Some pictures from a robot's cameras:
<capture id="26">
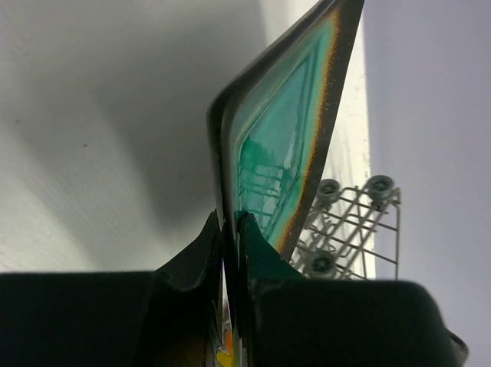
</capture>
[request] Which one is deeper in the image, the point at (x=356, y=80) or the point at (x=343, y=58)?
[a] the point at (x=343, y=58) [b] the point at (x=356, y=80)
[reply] [b] the point at (x=356, y=80)
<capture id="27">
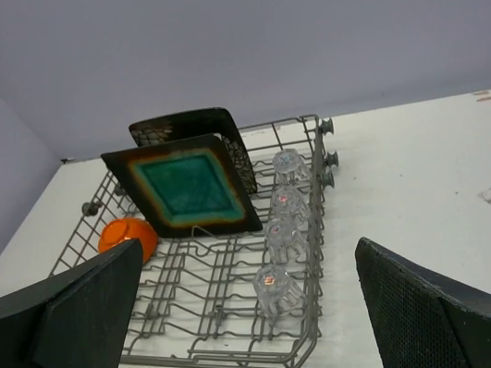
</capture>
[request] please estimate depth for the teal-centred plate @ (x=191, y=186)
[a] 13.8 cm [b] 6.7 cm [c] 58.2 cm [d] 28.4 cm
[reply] [c] 58.2 cm
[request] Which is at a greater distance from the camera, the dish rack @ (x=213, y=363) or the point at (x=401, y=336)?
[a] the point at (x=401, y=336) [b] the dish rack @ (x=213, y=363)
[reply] [b] the dish rack @ (x=213, y=363)
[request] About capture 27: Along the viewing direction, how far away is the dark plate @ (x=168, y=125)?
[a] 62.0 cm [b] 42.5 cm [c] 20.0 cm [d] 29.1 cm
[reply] [a] 62.0 cm
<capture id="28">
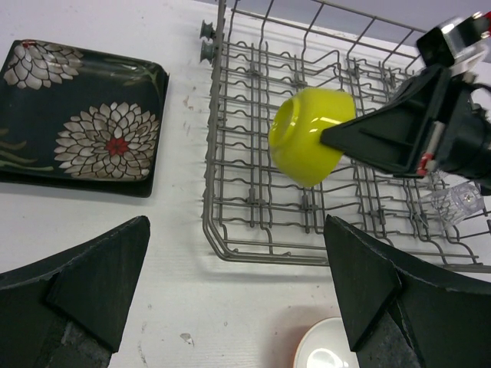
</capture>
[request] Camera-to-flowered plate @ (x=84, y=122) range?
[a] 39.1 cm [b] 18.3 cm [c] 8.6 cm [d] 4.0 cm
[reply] [a] 39.1 cm
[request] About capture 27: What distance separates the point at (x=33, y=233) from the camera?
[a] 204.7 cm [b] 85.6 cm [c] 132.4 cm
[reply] [b] 85.6 cm
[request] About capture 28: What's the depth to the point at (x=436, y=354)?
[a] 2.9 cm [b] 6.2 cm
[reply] [b] 6.2 cm
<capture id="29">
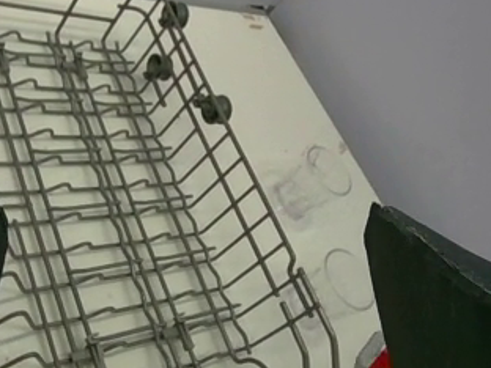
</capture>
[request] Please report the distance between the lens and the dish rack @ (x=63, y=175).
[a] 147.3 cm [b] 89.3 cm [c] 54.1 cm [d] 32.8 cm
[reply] [c] 54.1 cm
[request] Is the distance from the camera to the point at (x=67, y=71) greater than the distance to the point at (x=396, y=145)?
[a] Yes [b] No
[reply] [b] No
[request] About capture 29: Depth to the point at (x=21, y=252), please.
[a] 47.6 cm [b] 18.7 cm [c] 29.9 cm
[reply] [a] 47.6 cm
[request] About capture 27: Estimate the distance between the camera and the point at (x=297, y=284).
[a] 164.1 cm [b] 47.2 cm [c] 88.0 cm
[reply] [b] 47.2 cm
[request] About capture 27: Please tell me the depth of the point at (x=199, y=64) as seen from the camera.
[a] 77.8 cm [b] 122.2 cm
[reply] [a] 77.8 cm
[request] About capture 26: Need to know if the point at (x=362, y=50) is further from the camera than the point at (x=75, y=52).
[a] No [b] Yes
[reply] [b] Yes
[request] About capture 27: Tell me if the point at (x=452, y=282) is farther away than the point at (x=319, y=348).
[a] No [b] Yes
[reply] [a] No
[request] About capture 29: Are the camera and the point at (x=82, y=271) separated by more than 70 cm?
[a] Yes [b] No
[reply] [b] No
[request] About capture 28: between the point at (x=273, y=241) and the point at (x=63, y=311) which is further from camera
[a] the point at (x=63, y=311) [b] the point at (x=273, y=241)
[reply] [b] the point at (x=273, y=241)
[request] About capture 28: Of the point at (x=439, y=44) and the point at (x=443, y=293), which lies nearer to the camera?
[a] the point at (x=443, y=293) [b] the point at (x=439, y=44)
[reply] [a] the point at (x=443, y=293)
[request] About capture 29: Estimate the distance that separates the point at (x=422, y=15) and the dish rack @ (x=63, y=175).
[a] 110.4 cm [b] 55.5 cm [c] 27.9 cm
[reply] [b] 55.5 cm
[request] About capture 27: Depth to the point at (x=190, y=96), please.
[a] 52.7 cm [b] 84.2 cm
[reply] [b] 84.2 cm
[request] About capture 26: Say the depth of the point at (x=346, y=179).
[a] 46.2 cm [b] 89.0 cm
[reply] [a] 46.2 cm
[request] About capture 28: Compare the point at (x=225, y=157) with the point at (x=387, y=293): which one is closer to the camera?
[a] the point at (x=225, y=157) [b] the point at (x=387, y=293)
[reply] [b] the point at (x=387, y=293)
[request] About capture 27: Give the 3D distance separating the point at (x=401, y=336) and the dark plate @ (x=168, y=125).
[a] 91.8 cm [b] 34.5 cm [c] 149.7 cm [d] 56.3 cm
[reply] [d] 56.3 cm
